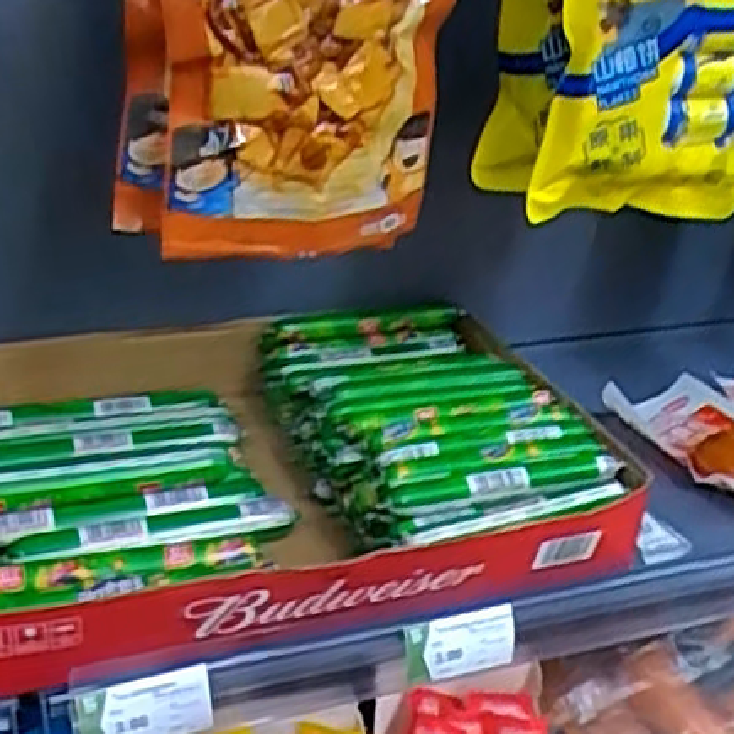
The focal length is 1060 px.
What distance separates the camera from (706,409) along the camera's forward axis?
86.9 cm

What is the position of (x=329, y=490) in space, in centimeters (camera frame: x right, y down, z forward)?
(-2.4, 8.1, 69.6)

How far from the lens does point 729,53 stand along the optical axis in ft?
1.992

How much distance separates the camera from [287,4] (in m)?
0.503

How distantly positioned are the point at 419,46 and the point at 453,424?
0.246 m

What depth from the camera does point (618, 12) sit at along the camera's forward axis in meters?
0.579

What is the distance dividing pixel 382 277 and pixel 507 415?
0.606 feet

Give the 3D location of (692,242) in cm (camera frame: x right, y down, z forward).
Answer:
(27.7, -10.6, 92.4)

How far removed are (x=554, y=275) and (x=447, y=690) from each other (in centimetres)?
35.6

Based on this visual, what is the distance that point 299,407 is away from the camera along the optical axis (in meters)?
0.754

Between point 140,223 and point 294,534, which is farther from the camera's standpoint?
point 294,534

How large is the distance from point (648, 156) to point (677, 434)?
0.978ft

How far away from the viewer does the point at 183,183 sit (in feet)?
1.727

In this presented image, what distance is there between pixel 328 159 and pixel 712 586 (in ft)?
1.275

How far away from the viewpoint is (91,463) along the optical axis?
69.4 centimetres

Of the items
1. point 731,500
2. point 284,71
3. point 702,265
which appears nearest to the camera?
point 284,71

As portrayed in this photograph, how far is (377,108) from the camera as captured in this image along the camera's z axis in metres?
0.545

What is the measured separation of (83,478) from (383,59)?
0.322 metres

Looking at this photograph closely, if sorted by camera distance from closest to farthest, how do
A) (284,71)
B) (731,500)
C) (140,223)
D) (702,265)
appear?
(284,71)
(140,223)
(731,500)
(702,265)

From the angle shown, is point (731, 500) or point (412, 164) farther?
point (731, 500)

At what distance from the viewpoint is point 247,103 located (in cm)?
51.2

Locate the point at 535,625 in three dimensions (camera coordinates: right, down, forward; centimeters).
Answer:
(10.4, 16.0, 66.0)
